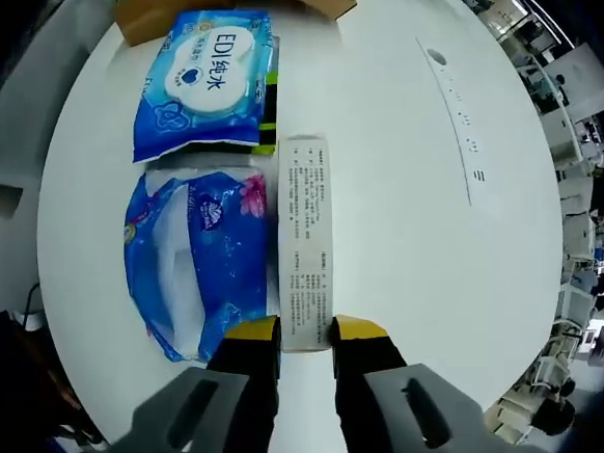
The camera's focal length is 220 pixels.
Check if the spot at (320, 384) is closer to camera than the long white printed carton at pixel (304, 236).
no
What's the spatial distance between the blue wipes pack at pixel (203, 75) and the spot at (367, 271) (inches)? Number only.
8.5
Range to the blue wipes pack at pixel (203, 75) (inches)? Number only.
5.2
What distance separates the long white printed carton at pixel (304, 236) from the soft blue packet at pixel (186, 257) (inches)? Number only.
2.6
Is the soft blue packet at pixel (186, 257) in front of the spot at (237, 48), as seen from the camera?
yes
Need depth of the spot at (153, 158) from the camera. Use inches. Number only.
4.8
